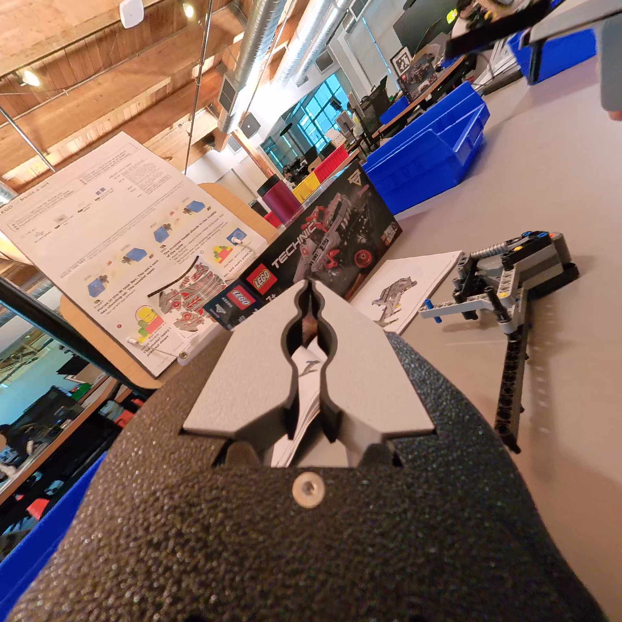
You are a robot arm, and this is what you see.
**Question:** Which object has the greater depth, point (109, 195) or point (187, 333)?
**Answer:** I think point (109, 195).

**Question:** Which object has the greater depth, point (611, 254) or point (385, 109)?
**Answer:** I think point (385, 109).

**Question:** Which object has the greater depth, point (453, 3) or point (543, 151)?
**Answer:** I think point (453, 3).

